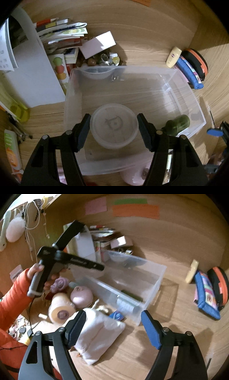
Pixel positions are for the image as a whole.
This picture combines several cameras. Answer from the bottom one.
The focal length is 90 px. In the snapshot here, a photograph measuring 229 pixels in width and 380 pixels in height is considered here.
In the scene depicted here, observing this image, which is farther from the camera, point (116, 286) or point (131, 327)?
point (116, 286)

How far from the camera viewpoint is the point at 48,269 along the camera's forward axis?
0.521ft

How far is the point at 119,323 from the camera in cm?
16.7

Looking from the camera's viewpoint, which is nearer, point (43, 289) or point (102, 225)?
point (43, 289)

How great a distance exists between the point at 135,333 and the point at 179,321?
0.408 feet

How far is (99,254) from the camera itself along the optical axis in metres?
0.337

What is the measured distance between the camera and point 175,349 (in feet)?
0.405

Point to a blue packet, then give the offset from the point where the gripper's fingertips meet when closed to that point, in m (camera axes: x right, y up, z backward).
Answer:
[116, 315], offset (0.008, -0.025, -0.069)

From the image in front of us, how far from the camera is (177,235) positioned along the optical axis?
220mm

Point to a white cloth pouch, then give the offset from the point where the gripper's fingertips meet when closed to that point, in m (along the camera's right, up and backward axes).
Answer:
(100, 334), offset (-0.023, -0.044, -0.012)

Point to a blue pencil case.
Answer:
[206, 297]

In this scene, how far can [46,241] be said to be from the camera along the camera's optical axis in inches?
12.07

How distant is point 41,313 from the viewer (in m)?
0.212

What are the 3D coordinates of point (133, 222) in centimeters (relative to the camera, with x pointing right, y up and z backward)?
(8.7, 27.8, -28.6)

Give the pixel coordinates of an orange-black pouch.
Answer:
(219, 282)

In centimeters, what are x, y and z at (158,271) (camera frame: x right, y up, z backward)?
(13.7, 5.1, -23.6)

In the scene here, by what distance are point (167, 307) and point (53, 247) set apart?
1.019 feet

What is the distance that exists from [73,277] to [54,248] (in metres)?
0.210

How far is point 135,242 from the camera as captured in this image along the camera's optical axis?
346mm

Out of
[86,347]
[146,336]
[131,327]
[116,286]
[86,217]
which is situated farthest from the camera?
[86,217]

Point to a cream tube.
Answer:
[192,271]

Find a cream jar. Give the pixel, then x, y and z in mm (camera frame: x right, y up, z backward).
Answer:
[60,308], at (-109, -40, -157)

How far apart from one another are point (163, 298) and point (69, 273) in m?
0.380
